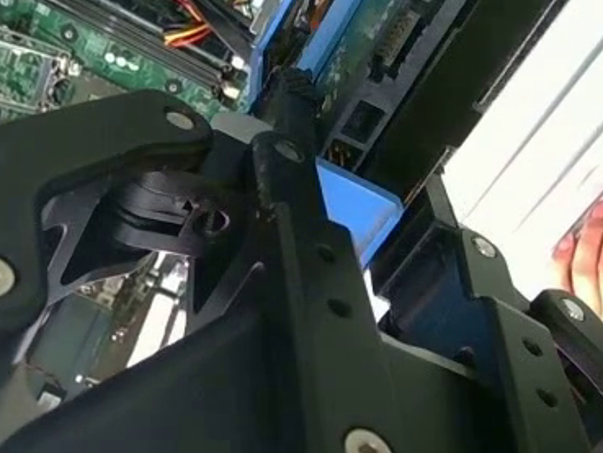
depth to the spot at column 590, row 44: 42 centimeters.
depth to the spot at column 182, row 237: 11 centimeters.
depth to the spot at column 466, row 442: 8 centimeters.
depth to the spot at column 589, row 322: 12 centimeters.
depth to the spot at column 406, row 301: 13 centimeters.
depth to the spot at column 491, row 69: 12 centimeters.
